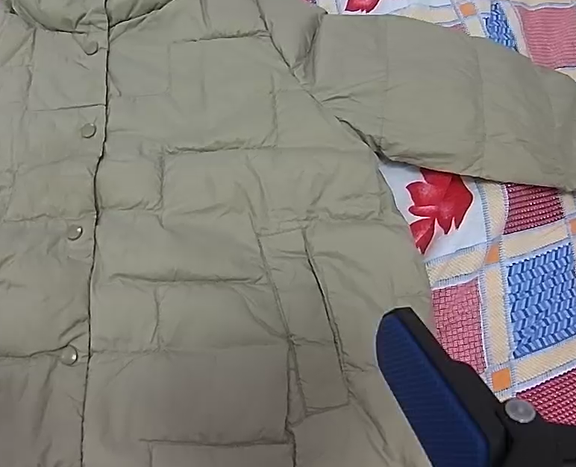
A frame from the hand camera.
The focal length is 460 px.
Operator: Depth reading at the spot at (564, 214) in mm? Return JSON.
Robot: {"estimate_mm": 430}
Operator: Quick one: the spot at (557, 158) or the spot at (154, 356), which is farther out from the camera? Return JSON.
Robot: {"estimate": "spot at (557, 158)"}
Operator: In this picture, how far from the camera is the spot at (252, 97) in mm? Return JSON.
Robot: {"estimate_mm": 407}
Operator: Which one is deeper in the image, the spot at (177, 430) or the spot at (316, 288)? Return JSON.
Robot: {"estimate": "spot at (316, 288)"}
Operator: What's the length of the vector from the spot at (316, 288) to the spot at (564, 214) in mm? Return JSON.
Robot: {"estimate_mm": 291}
Operator: camera to the spot at (351, 386) distance pls
Use mm. Return JSON.
Robot: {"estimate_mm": 340}
Operator: how far apart the spot at (154, 356) and the spot at (351, 386)
Use mm. Return JSON.
Robot: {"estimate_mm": 152}
Operator: Estimate the true distance between the spot at (177, 430) and the spot at (557, 158). Use mm. Return JSON.
Robot: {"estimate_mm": 434}
